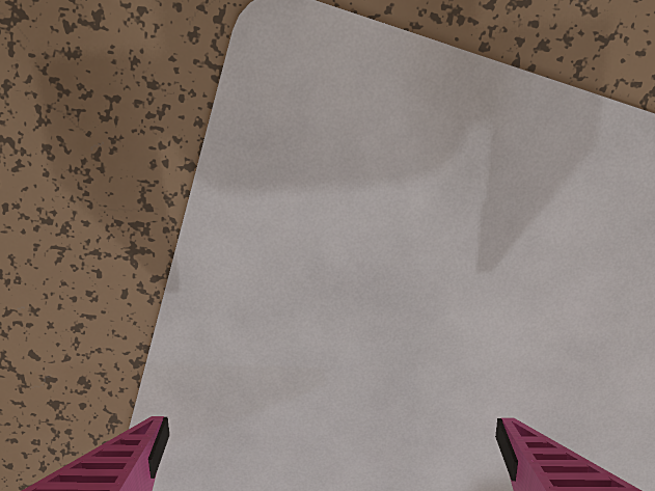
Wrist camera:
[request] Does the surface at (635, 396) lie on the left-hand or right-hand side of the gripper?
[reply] Right.
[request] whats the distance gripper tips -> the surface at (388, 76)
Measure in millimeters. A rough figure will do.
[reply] My estimate: 93 mm.
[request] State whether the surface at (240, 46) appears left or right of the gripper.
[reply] Left, that's it.
